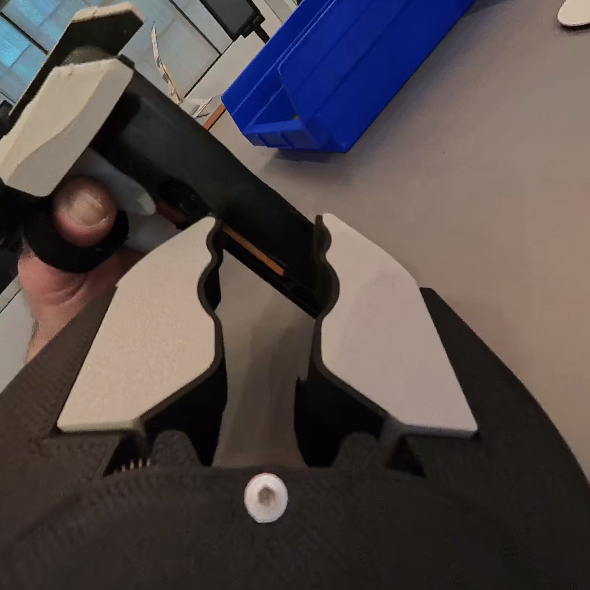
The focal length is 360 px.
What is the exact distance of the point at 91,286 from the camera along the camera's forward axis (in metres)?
0.172

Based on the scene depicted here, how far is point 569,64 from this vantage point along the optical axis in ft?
0.671

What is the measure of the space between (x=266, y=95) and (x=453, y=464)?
49.7cm

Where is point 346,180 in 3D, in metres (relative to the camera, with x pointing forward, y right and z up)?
(0.307, 0.044, 0.102)

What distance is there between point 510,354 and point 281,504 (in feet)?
0.412

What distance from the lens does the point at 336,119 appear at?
0.311 m

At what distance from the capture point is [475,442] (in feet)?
0.221

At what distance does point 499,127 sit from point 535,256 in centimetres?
10.2

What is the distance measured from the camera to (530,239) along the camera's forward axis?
16.7 cm

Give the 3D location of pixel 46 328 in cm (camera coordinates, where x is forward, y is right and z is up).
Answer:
(18.7, -13.3, -1.6)

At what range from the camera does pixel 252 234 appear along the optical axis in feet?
0.461

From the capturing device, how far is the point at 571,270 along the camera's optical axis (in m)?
0.149

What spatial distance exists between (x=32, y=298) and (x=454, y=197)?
23.1 centimetres

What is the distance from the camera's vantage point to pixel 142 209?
0.151 m

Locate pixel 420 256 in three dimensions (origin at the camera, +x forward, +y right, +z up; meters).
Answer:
(0.205, 0.068, 0.024)

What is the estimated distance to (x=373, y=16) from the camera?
0.930ft
